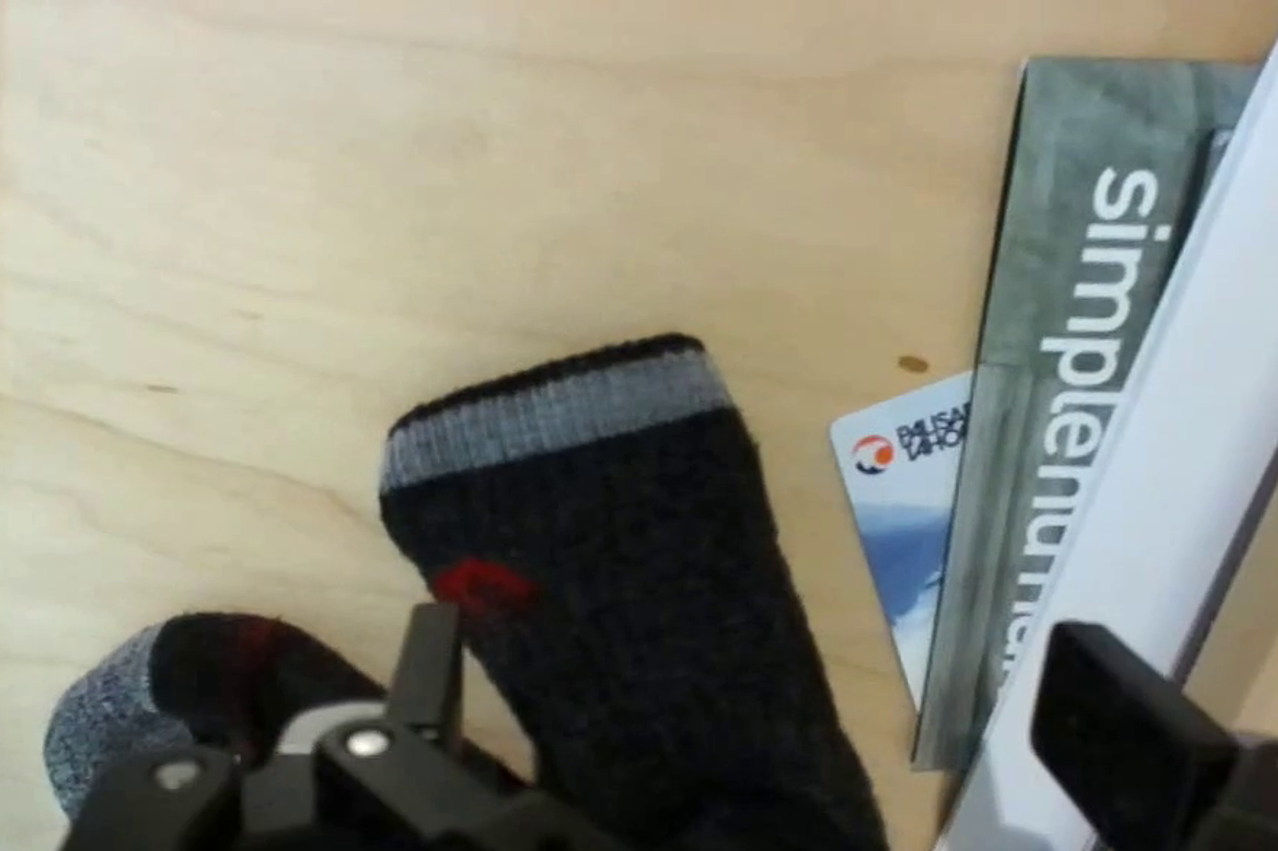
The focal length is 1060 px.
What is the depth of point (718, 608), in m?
0.203
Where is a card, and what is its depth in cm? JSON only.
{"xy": [901, 495], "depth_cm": 23.4}
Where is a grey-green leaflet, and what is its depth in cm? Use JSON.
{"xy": [1066, 289], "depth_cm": 21.7}
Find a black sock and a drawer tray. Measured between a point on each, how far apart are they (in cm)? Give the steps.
Black sock: pixel (653, 580), depth ~ 20.4 cm
Drawer tray: pixel (216, 289), depth ~ 21.7 cm
Difference in the image plane ~ 10.6 cm
Depth difference = 21.7 - 20.4 = 1.3 cm
Total distance = sqrt(difference in the image plane**2 + depth difference**2) = sqrt(10.6**2 + 1.3**2) = 10.7 cm
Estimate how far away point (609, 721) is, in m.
0.205
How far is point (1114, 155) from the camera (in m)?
0.209
